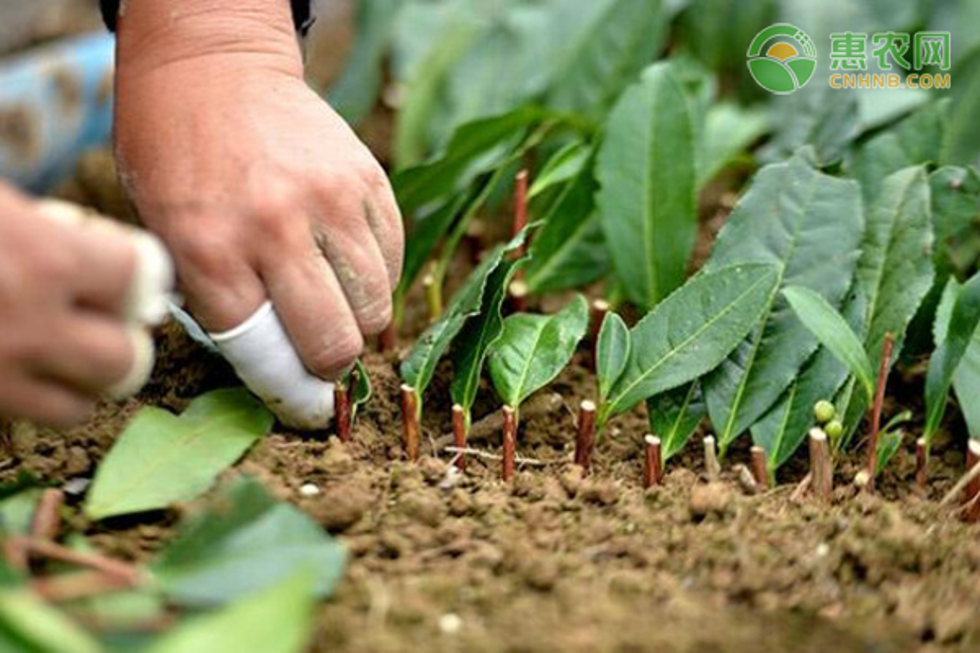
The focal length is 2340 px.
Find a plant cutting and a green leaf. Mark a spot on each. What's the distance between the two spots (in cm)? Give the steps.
Plant cutting: pixel (533, 359), depth ≈ 82.3 cm
Green leaf: pixel (804, 257), depth ≈ 84.3 cm
Gap in the image plane ≈ 10.5 cm
Depth gap = 84.3 - 82.3 = 2.0 cm
Total distance = √(gap in the image plane² + depth gap²) = √(10.5² + 2.0²) = 10.7 cm
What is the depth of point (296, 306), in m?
0.755
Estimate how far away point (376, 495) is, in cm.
75.7
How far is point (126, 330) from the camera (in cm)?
65.2
